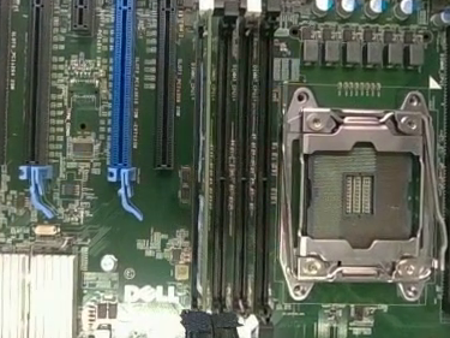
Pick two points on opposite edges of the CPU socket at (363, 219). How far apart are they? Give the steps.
True span ≈ 8.4 cm
Edges: (363, 110), (363, 280)
Span in pixels = 280 - 110 = 170 px
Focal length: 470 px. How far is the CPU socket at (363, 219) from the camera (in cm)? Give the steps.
Depth = focal length · true span / span in pixels = 470 · 8.4 / 170 = 23.2 cm
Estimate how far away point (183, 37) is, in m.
0.236
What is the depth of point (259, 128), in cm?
23.4
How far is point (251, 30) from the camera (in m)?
0.231
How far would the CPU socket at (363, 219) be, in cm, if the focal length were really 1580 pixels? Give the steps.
Depth = focal length · true span / span in pixels = 1580 · 8.4 / 170 = 78.1 cm
